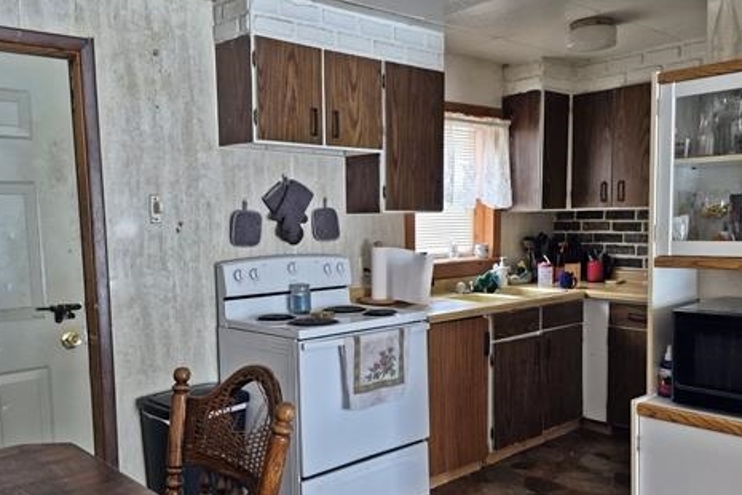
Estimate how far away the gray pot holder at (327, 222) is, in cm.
358.4
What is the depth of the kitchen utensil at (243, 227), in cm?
333.2
